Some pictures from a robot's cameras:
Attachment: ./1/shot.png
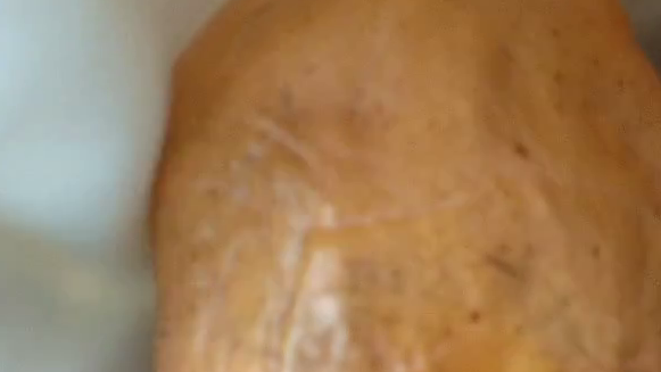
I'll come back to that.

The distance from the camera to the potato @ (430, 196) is 8.2 cm.
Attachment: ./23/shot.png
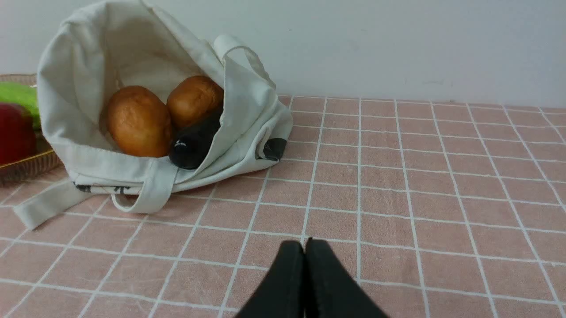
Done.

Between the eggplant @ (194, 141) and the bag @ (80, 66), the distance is 12.6 cm.
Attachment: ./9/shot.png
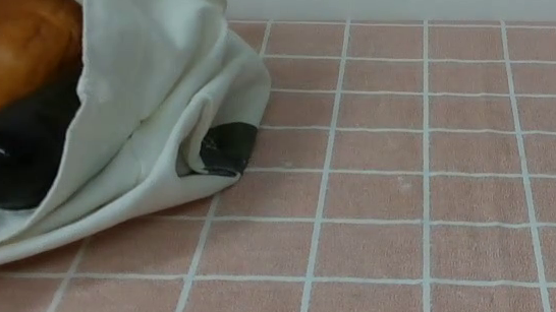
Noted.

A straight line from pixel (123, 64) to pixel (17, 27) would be 7.3 cm long.
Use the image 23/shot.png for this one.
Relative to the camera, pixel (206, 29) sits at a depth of 55.3 cm.
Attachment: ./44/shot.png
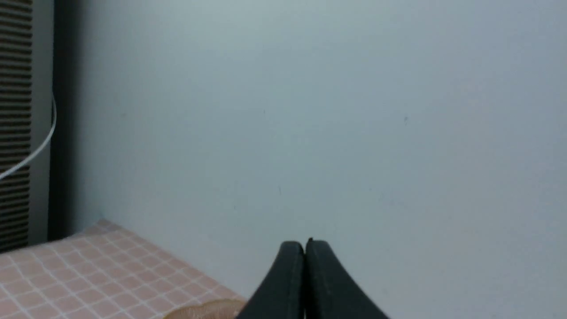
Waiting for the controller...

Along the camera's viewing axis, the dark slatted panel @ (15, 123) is 92.6 cm out.
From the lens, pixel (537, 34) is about 49.0 cm away.
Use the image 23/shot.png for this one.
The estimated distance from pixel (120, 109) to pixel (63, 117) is 5.2 cm.
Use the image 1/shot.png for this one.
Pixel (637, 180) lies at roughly 8.6 cm from the camera.
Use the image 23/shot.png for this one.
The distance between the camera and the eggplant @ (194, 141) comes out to 38.4 cm.
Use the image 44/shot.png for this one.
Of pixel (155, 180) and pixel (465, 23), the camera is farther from pixel (155, 180).
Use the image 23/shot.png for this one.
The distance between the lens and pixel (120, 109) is 39.7 cm.
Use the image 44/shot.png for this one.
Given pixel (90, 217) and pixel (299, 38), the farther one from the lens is pixel (90, 217).
